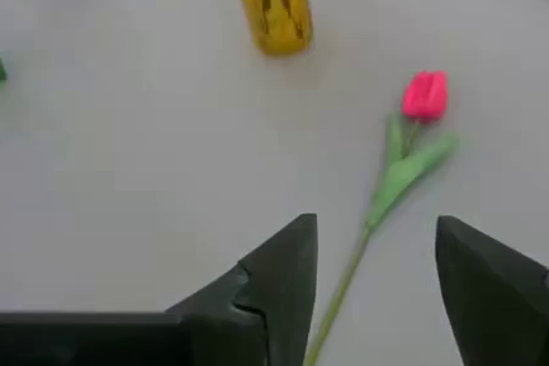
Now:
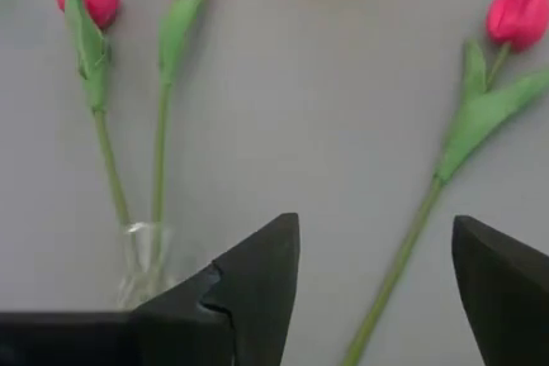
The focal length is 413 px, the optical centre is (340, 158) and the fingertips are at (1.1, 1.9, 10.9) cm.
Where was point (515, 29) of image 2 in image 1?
[422, 110]
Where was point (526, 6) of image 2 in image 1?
[429, 94]
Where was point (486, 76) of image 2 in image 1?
[402, 145]
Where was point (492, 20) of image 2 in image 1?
[406, 103]
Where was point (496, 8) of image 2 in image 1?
[408, 93]
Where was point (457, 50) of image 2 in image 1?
[380, 123]
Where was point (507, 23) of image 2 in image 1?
[416, 105]
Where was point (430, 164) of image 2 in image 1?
[361, 214]
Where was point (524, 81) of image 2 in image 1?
[430, 150]
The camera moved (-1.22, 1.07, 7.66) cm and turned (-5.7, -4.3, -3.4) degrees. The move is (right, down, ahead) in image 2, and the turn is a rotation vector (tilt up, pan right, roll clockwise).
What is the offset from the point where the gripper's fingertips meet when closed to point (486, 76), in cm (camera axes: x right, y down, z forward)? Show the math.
In image 1: (402, 145)
Lens distortion: small
With the camera's turn undone = (402, 145) rotated by (5.7, 4.3, 3.4) degrees = (437, 108)
Shift in x = 437 - 486 = -49 px
Pixels from centre = 437 - 340 = 97 px
Depth = (focal length * move right - pixels from centre * move ahead) / shift = (413 * (-1.22) - 97 * 7.66) / (-49) = (-503.86 - 743.02) / (-49) = -1246.88 / (-49) = 25.4 cm
Right of the camera = (x - centre x) * depth / focal length = (486 - 340) * 25.4 / 413 = 9.0 cm
Down from the camera = (y - centre y) * depth / focal length = (76 - 158) * 25.4 / 413 = -5.0 cm
Offset = (right, down, depth) - fingertips = (9.0, -5.0, 25.4) - (1.1, 1.9, 10.9) = (7.9, -6.9, 14.5) cm
Would the fingertips close on that exact spot? no
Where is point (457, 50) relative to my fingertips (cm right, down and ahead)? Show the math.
In image 1: (380, 123)
Lens distortion: small
With the camera's turn undone = (380, 123) rotated by (5.7, 4.3, 3.4) degrees = (416, 84)
Shift in x = 416 - 457 = -41 px
Pixels from centre = 416 - 340 = 76 px
Depth = (focal length * move right - pixels from centre * move ahead) / shift = (413 * (-1.22) - 76 * 7.66) / (-41) = (-503.86 - 582.16) / (-41) = -1086.02 / (-41) = 26.5 cm
Right of the camera = (x - centre x) * depth / focal length = (457 - 340) * 26.5 / 413 = 7.5 cm
Down from the camera = (y - centre y) * depth / focal length = (50 - 158) * 26.5 / 413 = -6.9 cm
Offset = (right, down, depth) - fingertips = (7.5, -6.9, 26.5) - (1.1, 1.9, 10.9) = (6.4, -8.8, 15.6) cm
Would the fingertips close on that exact spot? no
